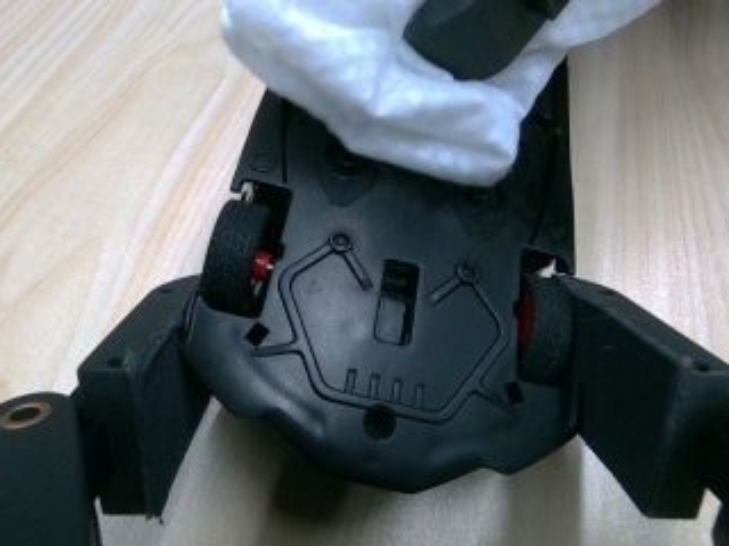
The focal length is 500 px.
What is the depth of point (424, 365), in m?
0.075
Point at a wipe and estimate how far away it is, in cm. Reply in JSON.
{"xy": [420, 119], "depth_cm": 8.3}
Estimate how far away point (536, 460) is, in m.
0.073
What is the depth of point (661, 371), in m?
0.062
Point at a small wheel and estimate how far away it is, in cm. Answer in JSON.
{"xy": [235, 255], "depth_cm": 7.9}
